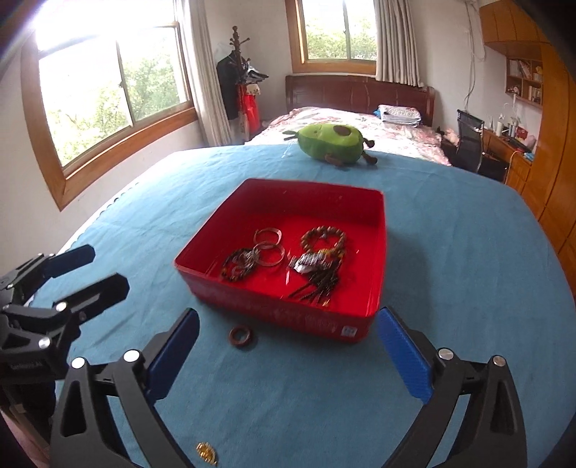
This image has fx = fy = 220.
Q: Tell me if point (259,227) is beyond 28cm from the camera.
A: Yes.
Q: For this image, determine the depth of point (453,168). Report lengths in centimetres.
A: Depth: 51.9cm.
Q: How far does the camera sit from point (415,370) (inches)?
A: About 2.5in.
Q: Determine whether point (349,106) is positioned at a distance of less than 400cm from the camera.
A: Yes.
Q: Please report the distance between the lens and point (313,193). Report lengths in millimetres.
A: Approximately 371mm.
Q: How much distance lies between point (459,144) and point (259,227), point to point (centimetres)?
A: approx 244.3cm
